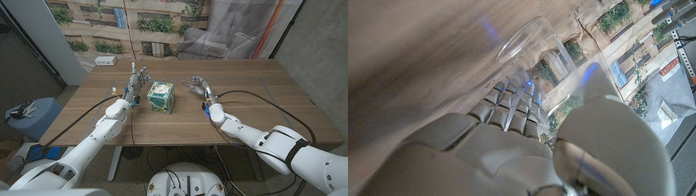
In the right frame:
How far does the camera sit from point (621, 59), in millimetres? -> Maybe 612 millimetres.
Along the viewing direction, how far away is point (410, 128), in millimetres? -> I'd say 103 millimetres.
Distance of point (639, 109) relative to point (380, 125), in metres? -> It comes to 0.882 metres.
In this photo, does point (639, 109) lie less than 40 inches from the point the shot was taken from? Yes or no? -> yes
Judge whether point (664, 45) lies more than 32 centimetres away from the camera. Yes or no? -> yes
